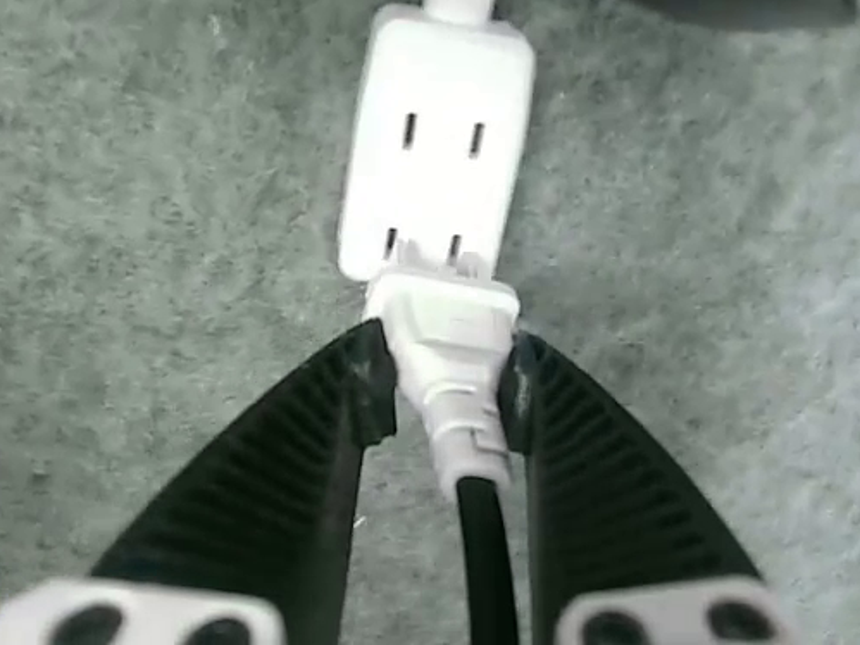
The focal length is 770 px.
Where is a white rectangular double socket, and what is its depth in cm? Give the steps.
Position in the image: (448, 71)
Edge pixels: (357, 119), (523, 144)
Span in the image = √((523 - 357)² + (144 - 119)²) = 168 px
Real span ≈ 3.0 cm
Depth = focal length · real span / span in the image = 770 · 3.0 / 168 = 13.8 cm
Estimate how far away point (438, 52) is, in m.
0.13
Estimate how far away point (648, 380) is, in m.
0.19
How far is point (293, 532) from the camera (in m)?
0.09
